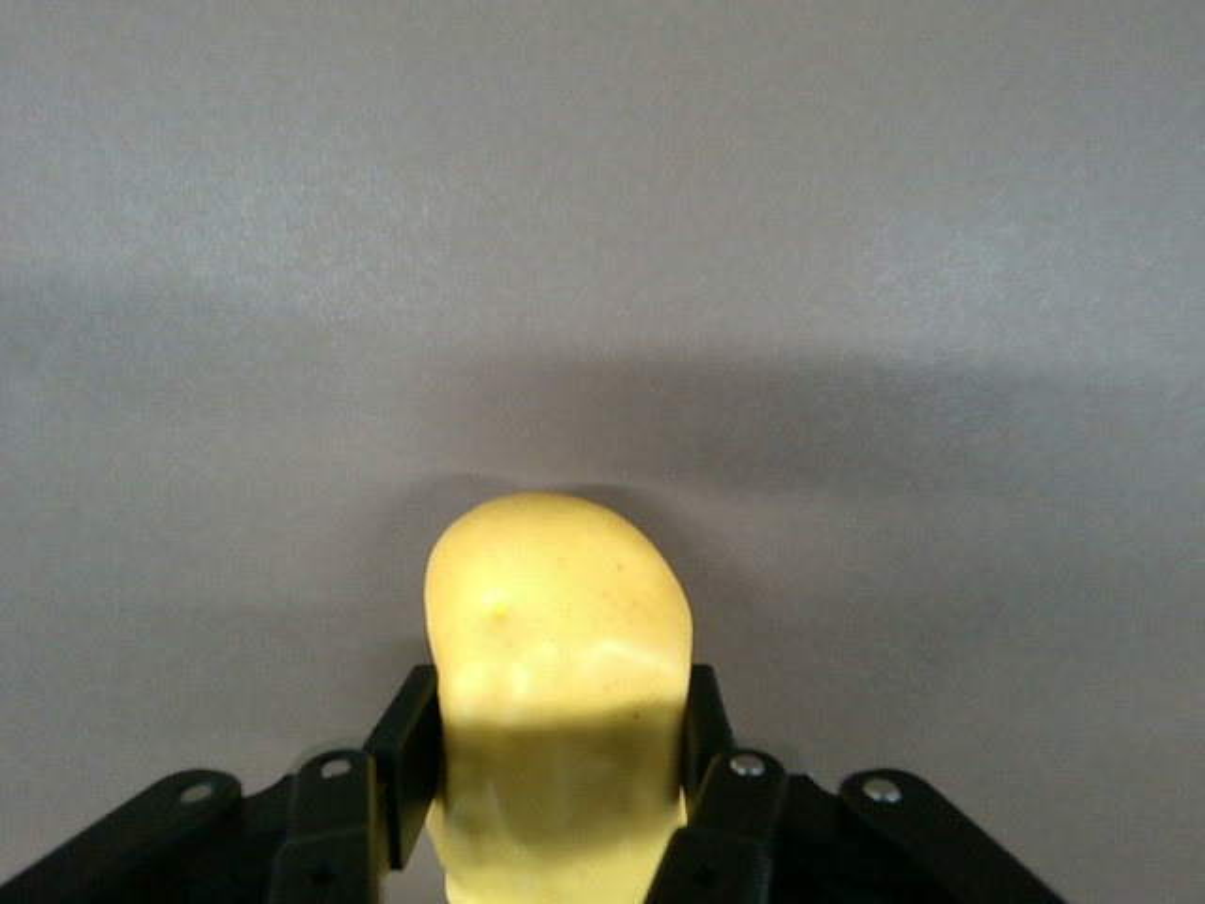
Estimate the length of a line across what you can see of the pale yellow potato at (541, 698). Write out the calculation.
True size ≈ 4.5 cm
Edge pixels: (439, 698), (684, 698)
Size in the image = 684 - 439 = 245 px
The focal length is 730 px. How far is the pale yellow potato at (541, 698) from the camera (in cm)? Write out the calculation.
Distance = focal length · true size / size in the image = 730 · 4.5 / 245 = 13.4 cm
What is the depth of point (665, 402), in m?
0.17
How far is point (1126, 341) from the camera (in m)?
0.17
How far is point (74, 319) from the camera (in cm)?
16.1
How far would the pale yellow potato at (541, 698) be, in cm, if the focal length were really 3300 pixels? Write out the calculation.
Distance = focal length · true size / size in the image = 3300 · 4.5 / 245 = 60.6 cm
